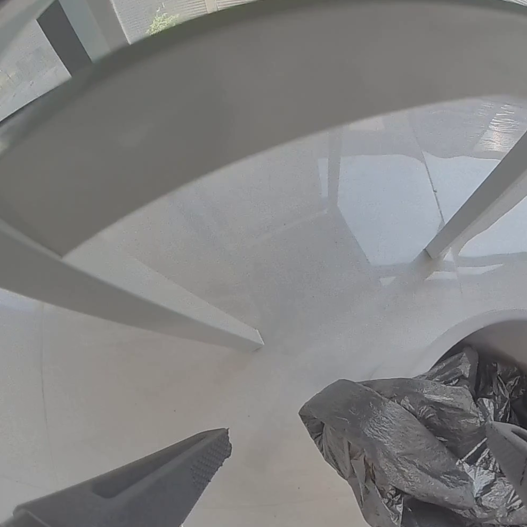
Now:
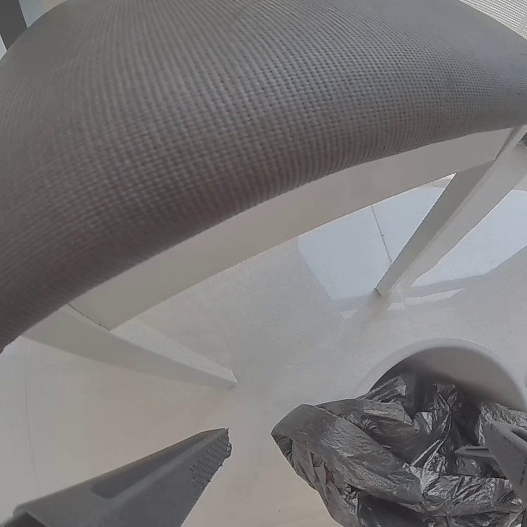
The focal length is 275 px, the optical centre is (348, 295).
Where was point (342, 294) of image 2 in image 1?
[386, 254]
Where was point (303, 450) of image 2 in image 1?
[338, 436]
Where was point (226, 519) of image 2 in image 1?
[241, 493]
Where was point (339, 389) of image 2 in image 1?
[376, 361]
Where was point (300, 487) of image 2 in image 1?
[327, 471]
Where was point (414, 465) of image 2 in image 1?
[466, 461]
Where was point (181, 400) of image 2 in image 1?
[201, 362]
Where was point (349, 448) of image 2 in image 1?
[399, 442]
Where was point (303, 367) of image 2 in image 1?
[339, 333]
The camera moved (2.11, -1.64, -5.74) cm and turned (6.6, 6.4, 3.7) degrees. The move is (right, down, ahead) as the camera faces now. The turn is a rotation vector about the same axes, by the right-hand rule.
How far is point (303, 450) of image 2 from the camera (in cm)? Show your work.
Same point in image 1: (338, 436)
Lens distortion: too large to triangulate
Estimated depth ≈ 22.7 cm
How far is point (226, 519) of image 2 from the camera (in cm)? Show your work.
Same point in image 1: (241, 493)
Lens distortion: too large to triangulate
Estimated depth ≈ 34.3 cm
